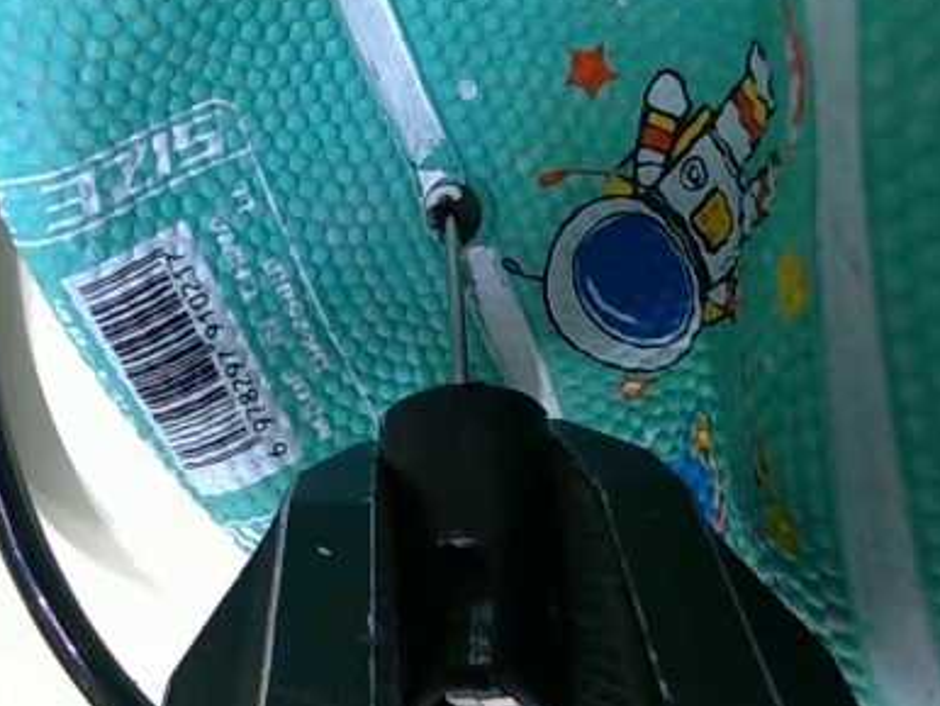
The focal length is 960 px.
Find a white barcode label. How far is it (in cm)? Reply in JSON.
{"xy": [159, 315], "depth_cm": 11.0}
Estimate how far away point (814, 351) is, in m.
0.079
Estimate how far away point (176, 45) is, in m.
0.099
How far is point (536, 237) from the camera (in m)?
0.111
